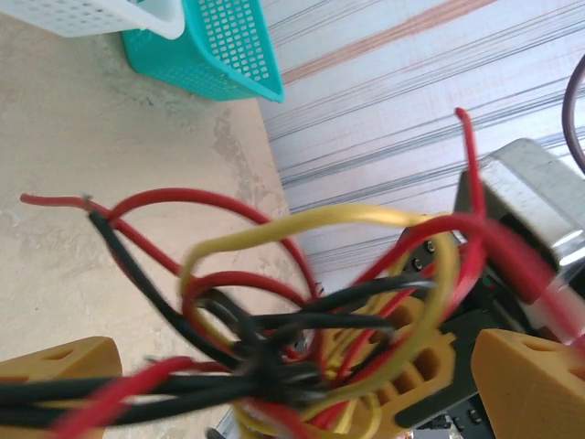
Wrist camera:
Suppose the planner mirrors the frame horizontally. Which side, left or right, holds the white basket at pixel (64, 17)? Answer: Right
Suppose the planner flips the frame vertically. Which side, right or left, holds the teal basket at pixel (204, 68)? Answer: Left
